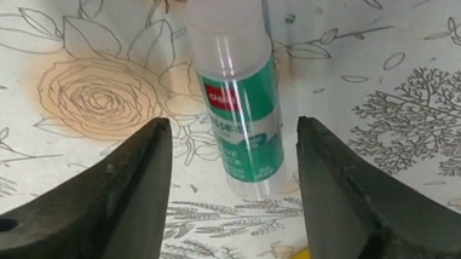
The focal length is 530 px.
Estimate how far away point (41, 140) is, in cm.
17.5
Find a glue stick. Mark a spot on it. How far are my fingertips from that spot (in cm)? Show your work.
Where the fingertips would meet: pixel (233, 127), depth: about 14.9 cm
Glue stick: pixel (229, 41), depth: about 11.0 cm
Forward = object depth - fingertip depth = 11.0 - 14.9 = -3.9 cm
Right of the fingertips: about -0.1 cm
Down from the fingertips: about -2.3 cm
Total distance = sqrt(forward^2 + right^2 + down^2) = sqrt((-3.9)^2 + (-0.1)^2 + (-2.3)^2) = 4.5 cm
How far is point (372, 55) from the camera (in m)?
0.142
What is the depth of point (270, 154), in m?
0.139
